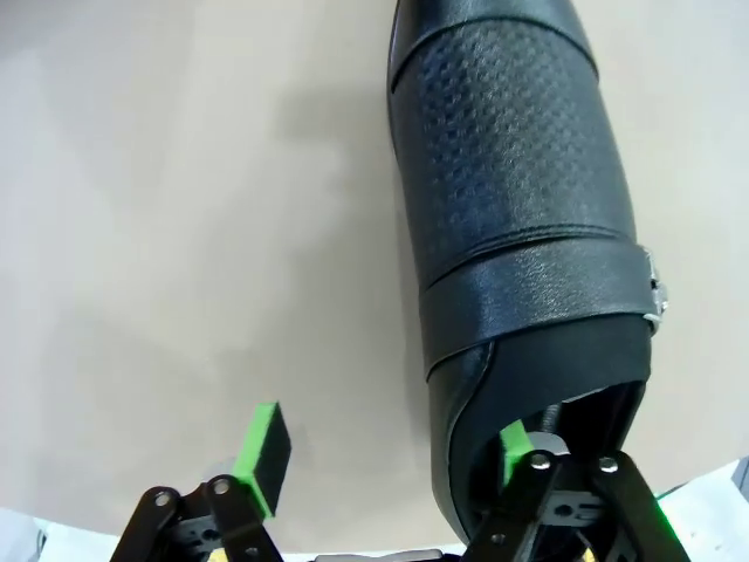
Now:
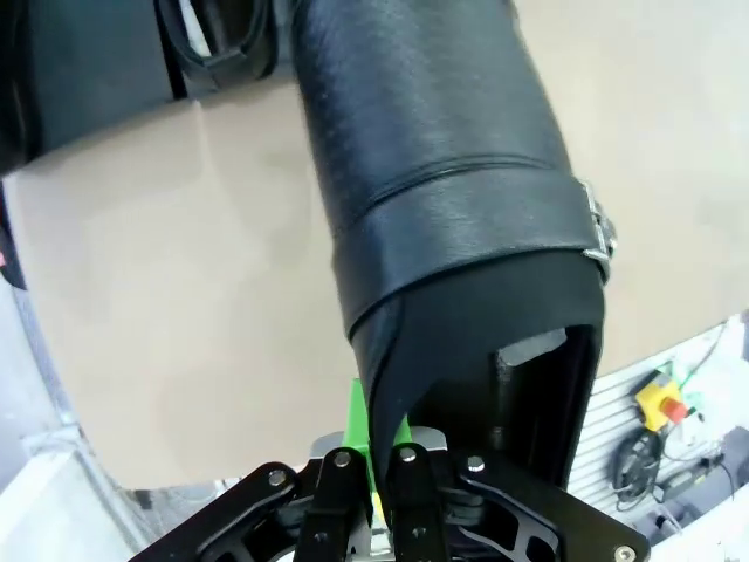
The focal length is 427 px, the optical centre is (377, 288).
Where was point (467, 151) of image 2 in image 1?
moved
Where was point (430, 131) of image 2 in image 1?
moved
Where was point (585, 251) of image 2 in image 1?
on the gripper
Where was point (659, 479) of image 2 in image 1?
out of view
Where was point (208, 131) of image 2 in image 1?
out of view
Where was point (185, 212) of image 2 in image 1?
out of view
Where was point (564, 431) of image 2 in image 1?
on the gripper
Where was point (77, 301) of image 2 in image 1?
out of view
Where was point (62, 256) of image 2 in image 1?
out of view
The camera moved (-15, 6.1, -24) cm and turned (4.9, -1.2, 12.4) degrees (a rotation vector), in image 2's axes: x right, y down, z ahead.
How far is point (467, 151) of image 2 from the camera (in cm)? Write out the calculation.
In image 1: it moved, so can't triangulate
Depth by eye ≈ 8.6 cm
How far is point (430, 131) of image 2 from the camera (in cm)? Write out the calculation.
In image 1: it moved, so can't triangulate
Depth by eye ≈ 8.8 cm
